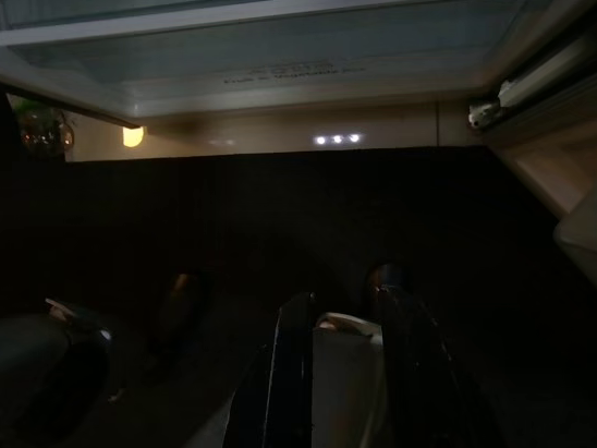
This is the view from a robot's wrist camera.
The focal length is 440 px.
The spot at pixel column 584, row 8 appears at a camera distance of 12 inches.
The spot at pixel column 62, row 70 appears at a camera distance of 18 inches.
The spot at pixel column 263, row 396 appears at a camera distance of 3 inches.
The spot at pixel column 384, row 246 appears at a camera distance of 26 inches.
The spot at pixel column 468, row 147 appears at a camera distance of 25 inches.
The spot at pixel column 556, row 112 appears at a camera distance of 14 inches.
